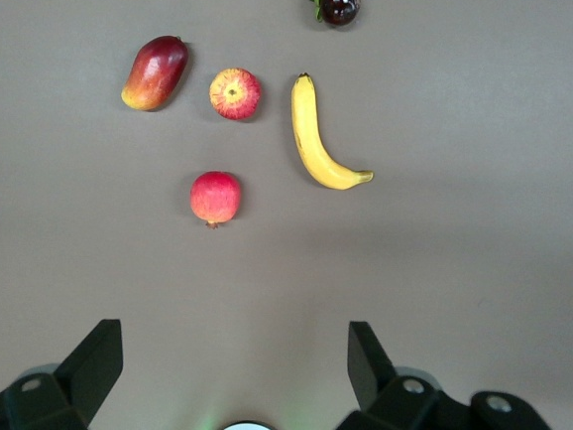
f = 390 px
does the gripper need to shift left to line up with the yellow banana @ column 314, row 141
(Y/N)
N
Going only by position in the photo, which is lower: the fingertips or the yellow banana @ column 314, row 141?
the fingertips
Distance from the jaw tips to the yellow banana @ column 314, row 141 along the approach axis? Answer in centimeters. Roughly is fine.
41
